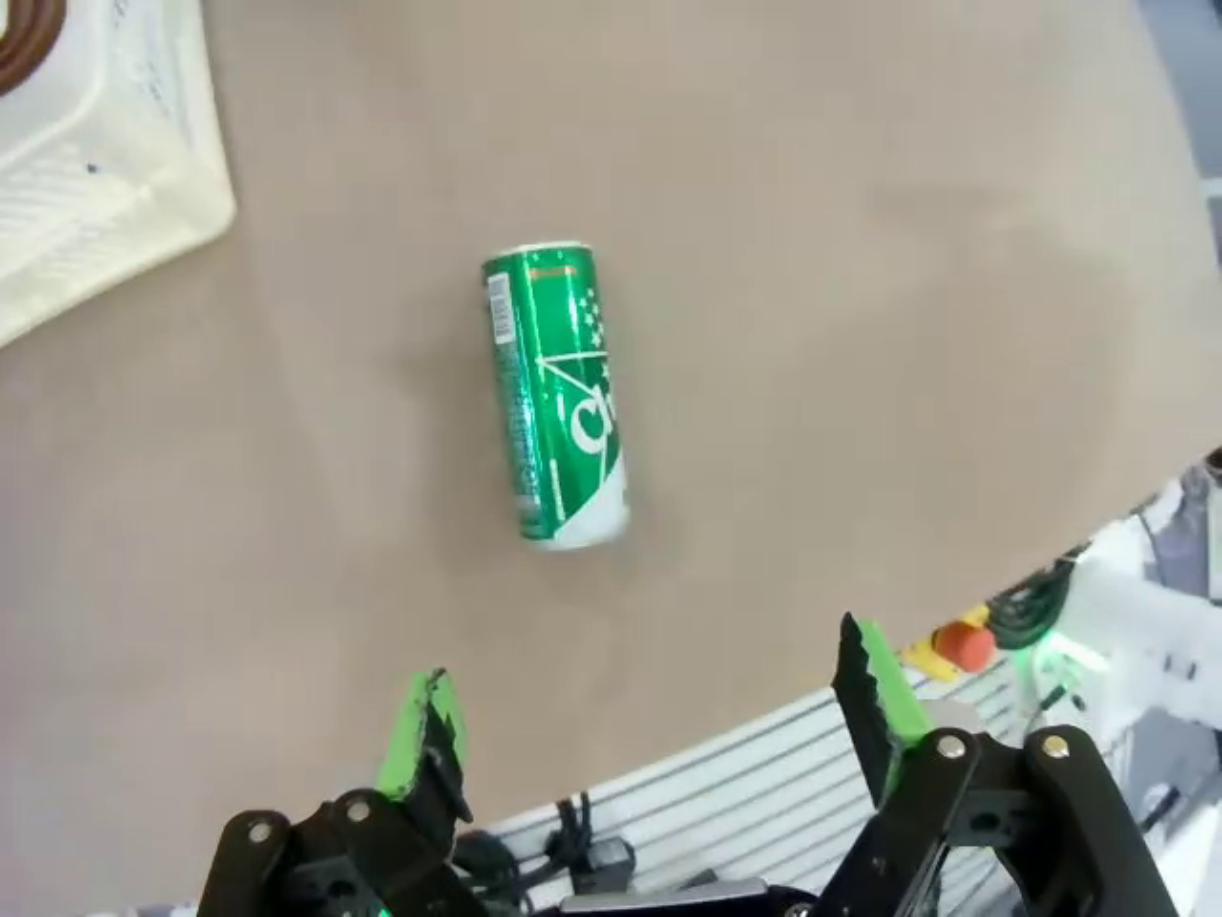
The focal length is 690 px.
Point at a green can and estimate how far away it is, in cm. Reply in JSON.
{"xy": [556, 392], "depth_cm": 29.4}
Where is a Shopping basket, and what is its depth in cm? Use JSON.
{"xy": [96, 172], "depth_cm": 17.2}
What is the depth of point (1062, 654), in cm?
56.6
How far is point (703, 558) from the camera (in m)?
0.371
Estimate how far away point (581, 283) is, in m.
0.298
